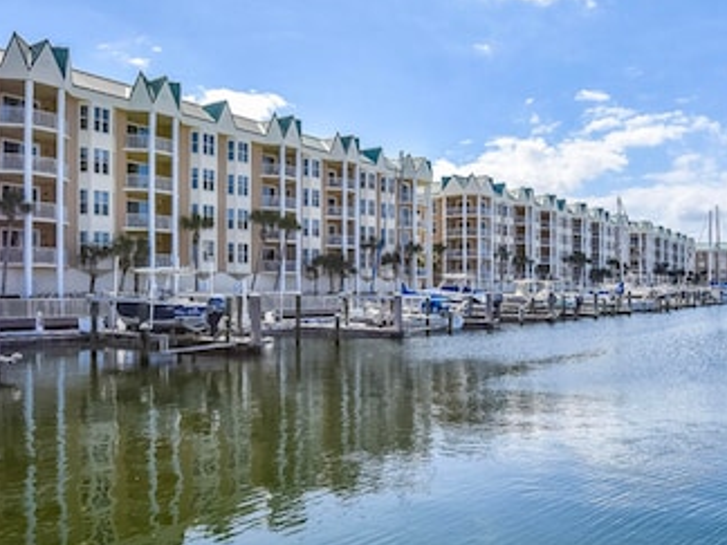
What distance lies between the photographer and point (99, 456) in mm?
17788

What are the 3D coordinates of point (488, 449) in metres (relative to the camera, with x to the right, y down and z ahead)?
(2.87, 4.04, 17.53)

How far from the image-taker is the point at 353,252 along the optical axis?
3014 inches

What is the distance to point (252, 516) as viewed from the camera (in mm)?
13056

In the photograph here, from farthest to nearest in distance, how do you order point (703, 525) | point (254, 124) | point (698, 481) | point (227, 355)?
1. point (254, 124)
2. point (227, 355)
3. point (698, 481)
4. point (703, 525)

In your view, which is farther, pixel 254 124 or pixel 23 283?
pixel 254 124

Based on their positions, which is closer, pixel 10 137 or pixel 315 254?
pixel 10 137

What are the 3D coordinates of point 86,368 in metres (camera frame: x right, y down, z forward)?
(-11.36, 3.96, 33.68)

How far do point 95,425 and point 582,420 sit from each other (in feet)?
43.1

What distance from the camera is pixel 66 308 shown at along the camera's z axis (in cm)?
4478

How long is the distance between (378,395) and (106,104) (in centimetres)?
3829

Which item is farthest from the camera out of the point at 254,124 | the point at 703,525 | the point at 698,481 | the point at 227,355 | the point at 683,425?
the point at 254,124

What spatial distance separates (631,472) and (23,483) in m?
11.8

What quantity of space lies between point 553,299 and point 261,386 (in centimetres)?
4909

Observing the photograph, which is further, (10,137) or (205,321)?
(10,137)

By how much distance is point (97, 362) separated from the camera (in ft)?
116

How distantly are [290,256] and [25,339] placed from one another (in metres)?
31.5

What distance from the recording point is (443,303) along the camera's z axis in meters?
63.8

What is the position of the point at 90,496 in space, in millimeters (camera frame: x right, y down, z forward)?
(-4787, 3977, 14530)

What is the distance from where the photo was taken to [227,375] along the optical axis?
105 ft

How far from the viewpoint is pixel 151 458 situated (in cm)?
1745

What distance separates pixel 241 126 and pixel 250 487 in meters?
54.7

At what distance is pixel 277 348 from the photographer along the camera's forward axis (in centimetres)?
4318
